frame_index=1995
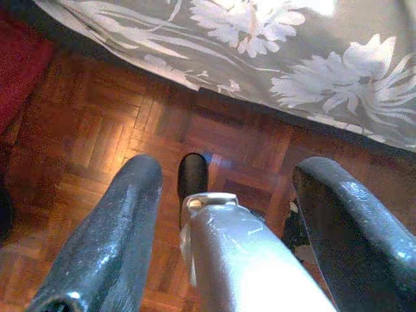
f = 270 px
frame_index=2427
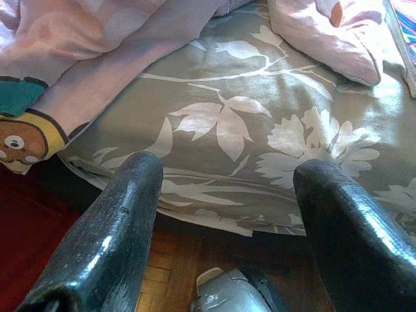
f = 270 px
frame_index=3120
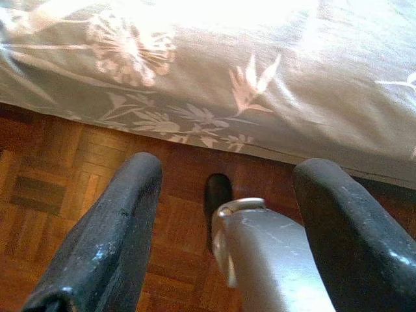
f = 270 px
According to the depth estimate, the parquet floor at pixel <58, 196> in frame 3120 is 26.6 inches from the camera.
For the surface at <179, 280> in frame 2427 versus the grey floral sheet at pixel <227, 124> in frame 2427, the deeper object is the surface at <179, 280> in frame 2427.
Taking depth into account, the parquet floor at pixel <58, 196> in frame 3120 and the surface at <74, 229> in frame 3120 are 28.1 inches apart.
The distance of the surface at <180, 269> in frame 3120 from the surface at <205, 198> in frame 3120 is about 7.8 inches.
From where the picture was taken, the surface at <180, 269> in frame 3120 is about 26.7 inches away.
